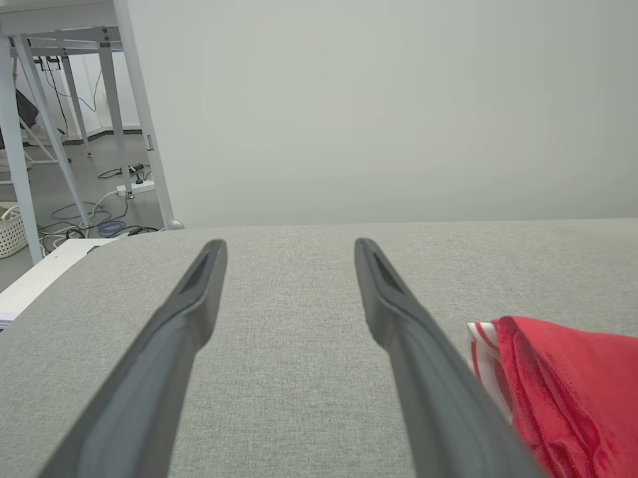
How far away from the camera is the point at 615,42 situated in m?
0.578

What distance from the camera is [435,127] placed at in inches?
25.93

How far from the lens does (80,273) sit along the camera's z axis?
40.7cm

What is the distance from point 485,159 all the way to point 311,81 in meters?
0.385

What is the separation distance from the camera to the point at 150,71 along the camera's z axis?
23.57 inches

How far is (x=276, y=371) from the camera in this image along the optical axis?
0.268m

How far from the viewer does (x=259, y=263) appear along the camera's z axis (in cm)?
40.1

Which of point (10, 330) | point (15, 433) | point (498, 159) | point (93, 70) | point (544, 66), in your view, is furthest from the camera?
point (93, 70)

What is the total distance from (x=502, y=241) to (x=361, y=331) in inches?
10.56

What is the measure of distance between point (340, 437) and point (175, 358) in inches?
7.97

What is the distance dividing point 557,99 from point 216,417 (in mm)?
757

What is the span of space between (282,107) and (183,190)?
308 mm

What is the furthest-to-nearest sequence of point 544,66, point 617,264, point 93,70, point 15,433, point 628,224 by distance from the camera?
point 93,70 > point 544,66 > point 628,224 > point 617,264 > point 15,433

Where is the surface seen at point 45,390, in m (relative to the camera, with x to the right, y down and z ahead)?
(-0.232, 0.130, 0.246)

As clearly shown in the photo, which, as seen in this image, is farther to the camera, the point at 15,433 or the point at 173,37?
the point at 173,37

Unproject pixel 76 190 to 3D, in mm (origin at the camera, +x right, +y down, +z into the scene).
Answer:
(-1006, -200, 1213)

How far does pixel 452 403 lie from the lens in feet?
0.207

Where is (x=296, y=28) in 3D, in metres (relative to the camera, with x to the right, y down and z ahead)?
(-0.039, -0.381, 0.565)

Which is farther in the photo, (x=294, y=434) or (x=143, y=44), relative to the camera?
(x=143, y=44)

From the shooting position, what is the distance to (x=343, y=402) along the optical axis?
250 mm

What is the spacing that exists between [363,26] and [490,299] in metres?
0.496

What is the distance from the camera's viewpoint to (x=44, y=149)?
2095 millimetres

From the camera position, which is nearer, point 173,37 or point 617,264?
point 617,264
